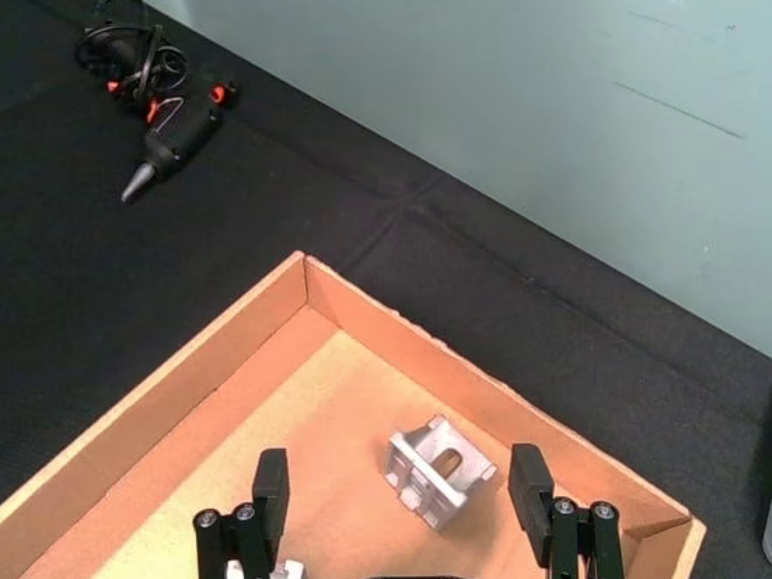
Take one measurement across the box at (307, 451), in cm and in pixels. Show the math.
Actual size ≈ 13.4 cm
Edge pixels: (307, 257), (307, 567)
Size in pixels = 567 - 257 = 310 px
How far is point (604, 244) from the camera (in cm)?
65.2
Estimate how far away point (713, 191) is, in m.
0.525
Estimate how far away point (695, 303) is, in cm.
61.4
